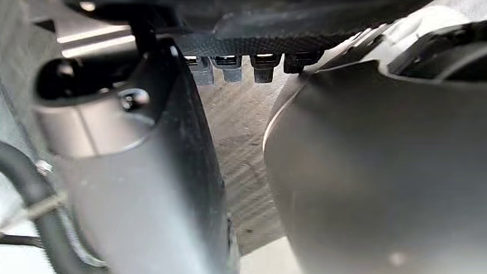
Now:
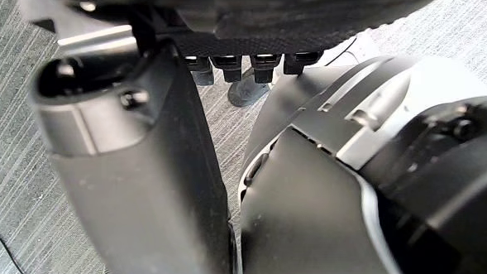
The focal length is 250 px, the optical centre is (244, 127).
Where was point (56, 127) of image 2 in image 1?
on the gripper
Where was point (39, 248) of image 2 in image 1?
hidden
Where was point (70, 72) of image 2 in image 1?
on the gripper
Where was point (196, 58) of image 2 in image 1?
on the gripper
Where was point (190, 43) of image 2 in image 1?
on the gripper
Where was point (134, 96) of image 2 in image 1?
on the gripper
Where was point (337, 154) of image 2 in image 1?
out of view
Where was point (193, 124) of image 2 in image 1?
on the gripper
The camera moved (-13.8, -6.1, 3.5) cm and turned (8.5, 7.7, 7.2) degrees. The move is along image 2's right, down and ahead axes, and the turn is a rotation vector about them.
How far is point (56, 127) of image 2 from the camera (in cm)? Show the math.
In image 1: it moves with the camera, so can't triangulate
Estimated depth ≈ 3.9 cm
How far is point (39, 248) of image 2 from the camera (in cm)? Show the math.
In image 1: hidden, so can't triangulate
Estimated depth ≈ 73.1 cm
